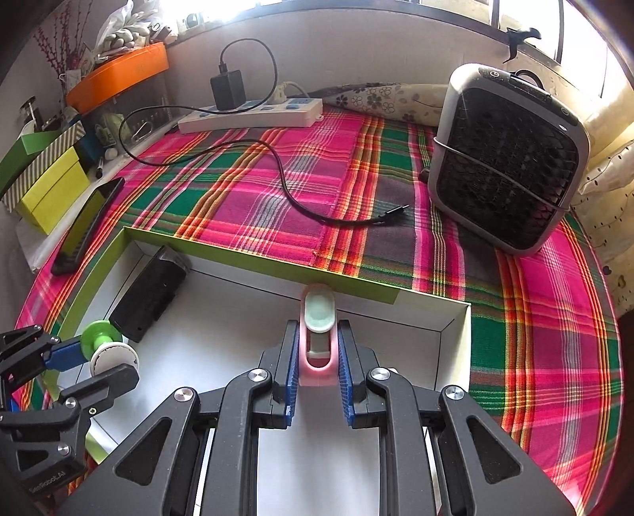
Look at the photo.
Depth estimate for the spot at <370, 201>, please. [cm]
19.9 cm
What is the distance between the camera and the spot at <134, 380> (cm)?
9.9 cm
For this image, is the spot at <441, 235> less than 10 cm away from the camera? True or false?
false
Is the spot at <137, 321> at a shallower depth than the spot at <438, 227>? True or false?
true
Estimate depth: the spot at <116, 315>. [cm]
11.2 cm
